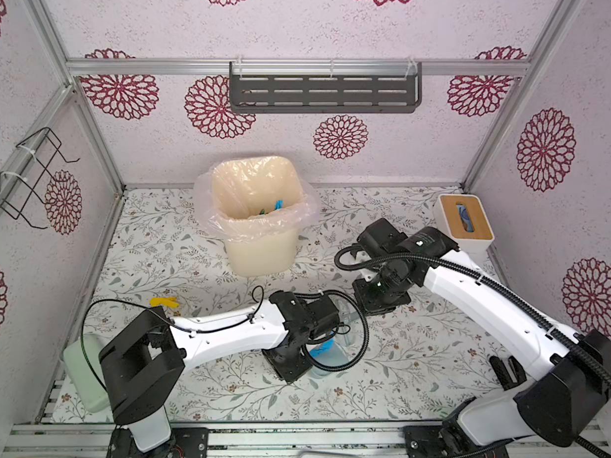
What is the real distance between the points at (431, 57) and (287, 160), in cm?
45.8
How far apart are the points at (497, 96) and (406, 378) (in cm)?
80.7
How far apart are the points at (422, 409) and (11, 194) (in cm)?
97.1
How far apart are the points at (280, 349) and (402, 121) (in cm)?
78.0
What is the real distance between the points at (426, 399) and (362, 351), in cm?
28.7
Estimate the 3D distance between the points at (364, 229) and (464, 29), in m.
0.62
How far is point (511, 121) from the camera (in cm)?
105.4
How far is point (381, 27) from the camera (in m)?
0.89
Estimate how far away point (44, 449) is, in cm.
76.7
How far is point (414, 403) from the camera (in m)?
0.82
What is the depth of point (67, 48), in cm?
91.3
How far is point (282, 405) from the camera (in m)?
0.81
